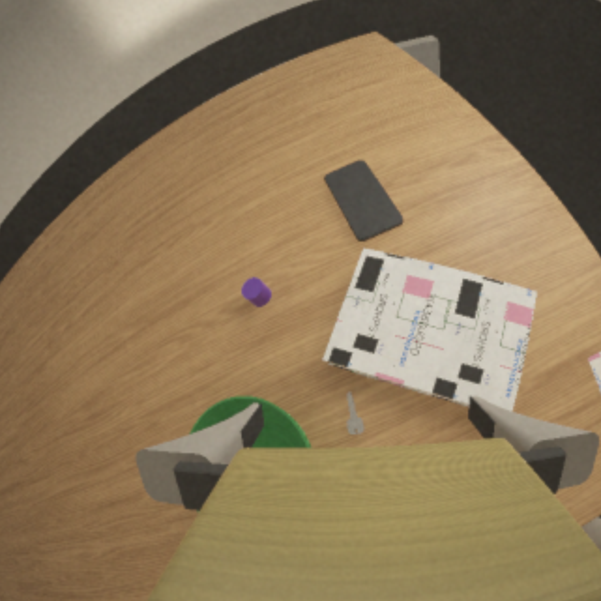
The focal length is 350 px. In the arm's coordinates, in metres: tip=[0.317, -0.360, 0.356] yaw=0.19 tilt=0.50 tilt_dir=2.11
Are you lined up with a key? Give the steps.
Key: at (354, 418)
Spot straight below the gripper: (401, 427)
Offset right in the picture ~ -0.056 m
Offset up in the picture ~ 0.014 m
Picture right, in the arm's axes = (cos(yaw), sin(yaw)) = (cos(0.19), sin(0.19)) = (0.982, 0.189)
Picture up, in the arm's axes = (-sin(yaw), cos(yaw)) = (-0.189, 0.982)
Move = offset right * picture right + offset up * picture up = -0.056 * (0.982, 0.189) + 0.014 * (-0.189, 0.982) = (-0.058, 0.003) m
New position = tip + move = (0.317, -0.360) + (-0.058, 0.003) = (0.259, -0.357) m
Length of the move = sqrt((-0.058)**2 + 0.003**2) = 0.058 m
Lined up (within 0.02 m)? 0.058 >= 0.02, so no
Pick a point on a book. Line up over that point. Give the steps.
Book: at (433, 330)
Spot straight below the gripper: (401, 427)
Offset right in the picture ~ 0.045 m
Offset up in the picture ~ 0.108 m
Picture right, in the arm's axes = (cos(yaw), sin(yaw)) = (cos(0.19), sin(0.19)) = (0.982, 0.189)
Picture up, in the arm's axes = (-sin(yaw), cos(yaw)) = (-0.189, 0.982)
Move = offset right * picture right + offset up * picture up = 0.045 * (0.982, 0.189) + 0.108 * (-0.189, 0.982) = (0.024, 0.115) m
New position = tip + move = (0.317, -0.360) + (0.024, 0.115) = (0.341, -0.245) m
Length of the move = sqrt(0.024**2 + 0.115**2) = 0.117 m
Already lined up (within 0.02 m)? 0.117 >= 0.02, so no
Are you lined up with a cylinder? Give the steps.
Cylinder: at (255, 293)
Spot straight below the gripper: (401, 427)
Offset right in the picture ~ -0.184 m
Offset up in the picture ~ 0.184 m
Picture right, in the arm's axes = (cos(yaw), sin(yaw)) = (cos(0.19), sin(0.19)) = (0.982, 0.189)
Picture up, in the arm's axes = (-sin(yaw), cos(yaw)) = (-0.189, 0.982)
Move = offset right * picture right + offset up * picture up = -0.184 * (0.982, 0.189) + 0.184 * (-0.189, 0.982) = (-0.215, 0.146) m
New position = tip + move = (0.317, -0.360) + (-0.215, 0.146) = (0.102, -0.214) m
Length of the move = sqrt((-0.215)**2 + 0.146**2) = 0.260 m
Lined up (within 0.02 m)? 0.260 >= 0.02, so no
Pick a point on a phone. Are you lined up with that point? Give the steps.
Phone: at (364, 201)
Spot straight below the gripper: (401, 427)
Offset right in the picture ~ -0.031 m
Offset up in the picture ~ 0.328 m
Picture right, in the arm's axes = (cos(yaw), sin(yaw)) = (cos(0.19), sin(0.19)) = (0.982, 0.189)
Picture up, in the arm's axes = (-sin(yaw), cos(yaw)) = (-0.189, 0.982)
Move = offset right * picture right + offset up * picture up = -0.031 * (0.982, 0.189) + 0.328 * (-0.189, 0.982) = (-0.092, 0.316) m
New position = tip + move = (0.317, -0.360) + (-0.092, 0.316) = (0.225, -0.044) m
Length of the move = sqrt((-0.092)**2 + 0.316**2) = 0.329 m
Lined up (within 0.02 m)? 0.329 >= 0.02, so no
